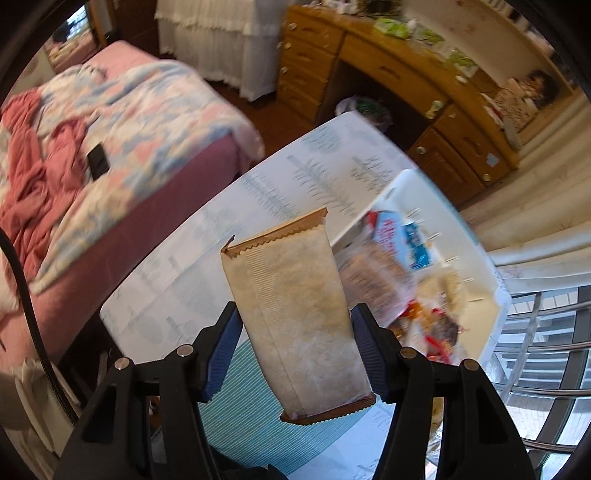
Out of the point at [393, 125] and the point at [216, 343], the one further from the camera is the point at [393, 125].
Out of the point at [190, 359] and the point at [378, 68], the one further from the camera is the point at [378, 68].
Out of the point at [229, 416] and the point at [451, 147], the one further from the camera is the point at [451, 147].
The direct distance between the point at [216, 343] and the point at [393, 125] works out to 56.5 inches.
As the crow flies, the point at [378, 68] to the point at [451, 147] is 16.7 inches.
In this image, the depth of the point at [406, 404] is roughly 1.8 inches.
